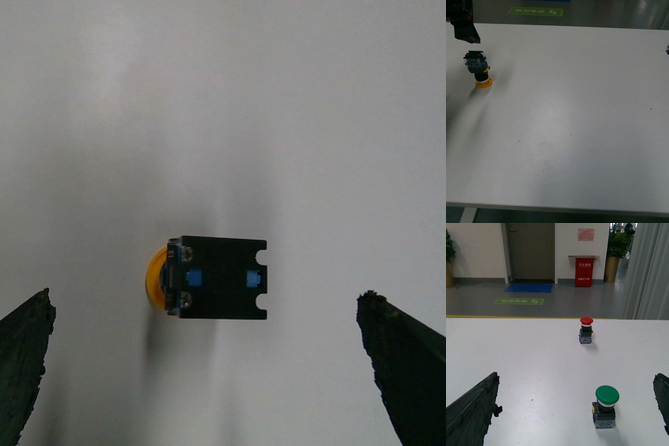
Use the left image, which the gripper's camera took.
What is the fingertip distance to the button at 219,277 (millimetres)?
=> Approximately 33 mm.
